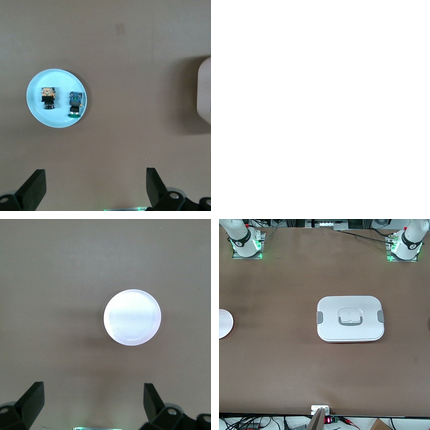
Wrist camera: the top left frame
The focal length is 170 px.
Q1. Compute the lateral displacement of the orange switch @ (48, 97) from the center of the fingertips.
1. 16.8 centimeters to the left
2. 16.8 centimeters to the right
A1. 1

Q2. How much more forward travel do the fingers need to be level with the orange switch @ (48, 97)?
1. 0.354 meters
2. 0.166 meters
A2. 1

